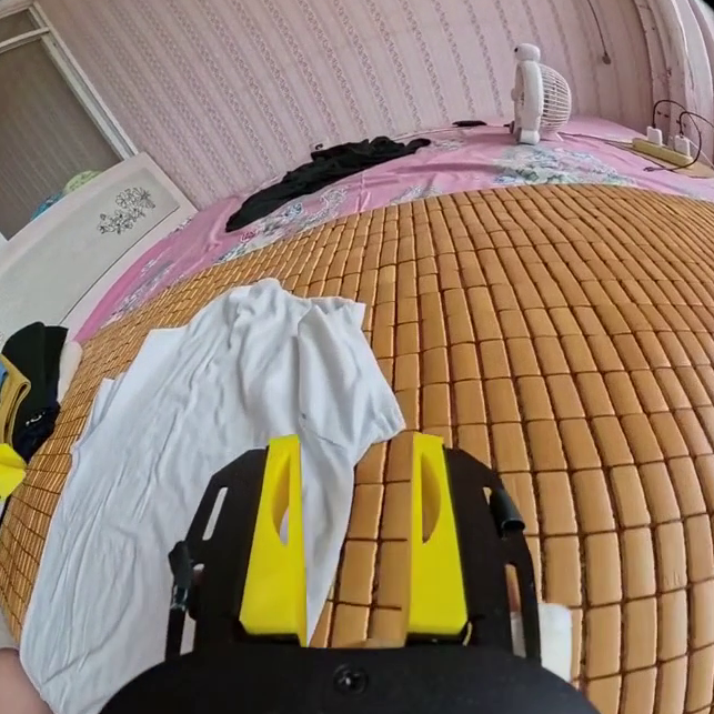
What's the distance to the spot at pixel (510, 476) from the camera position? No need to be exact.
Approximately 0.18 meters.

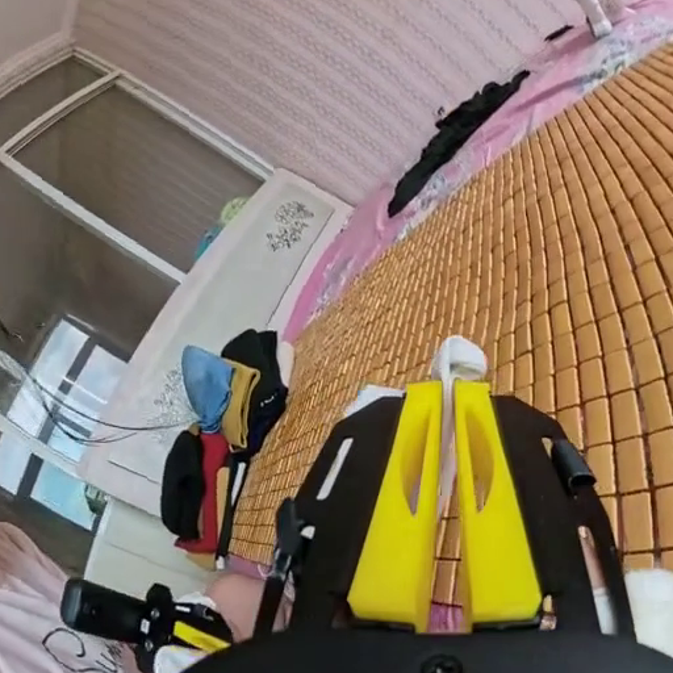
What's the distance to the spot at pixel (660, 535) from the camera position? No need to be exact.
Approximately 0.15 meters.

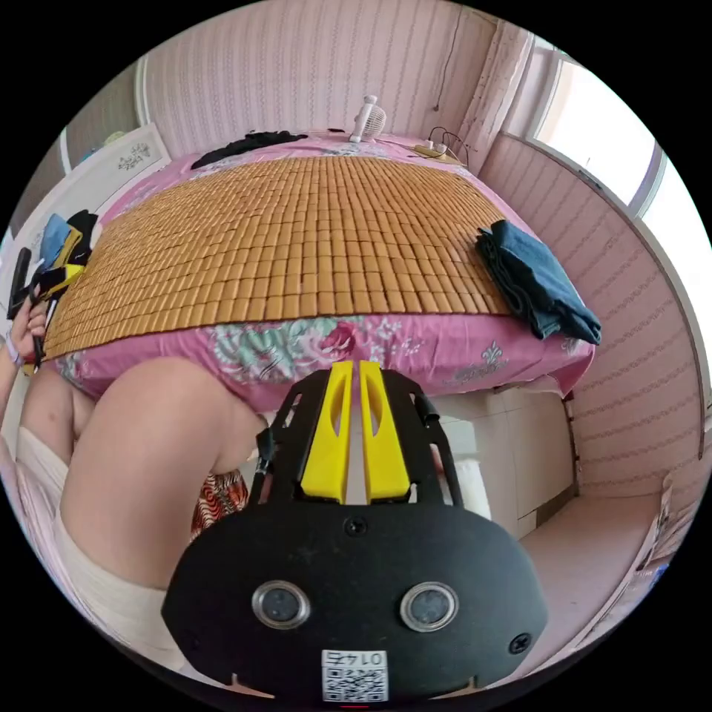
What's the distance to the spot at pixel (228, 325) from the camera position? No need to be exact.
Approximately 0.28 meters.

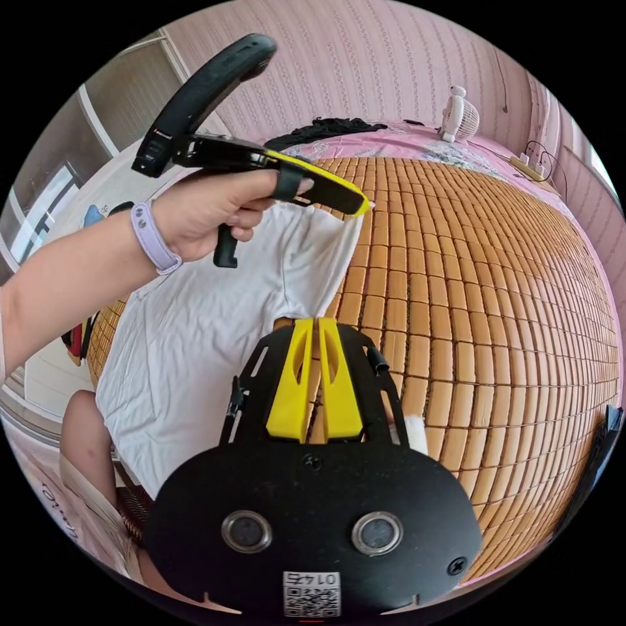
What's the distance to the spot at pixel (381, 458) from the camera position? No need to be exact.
Approximately 0.04 meters.

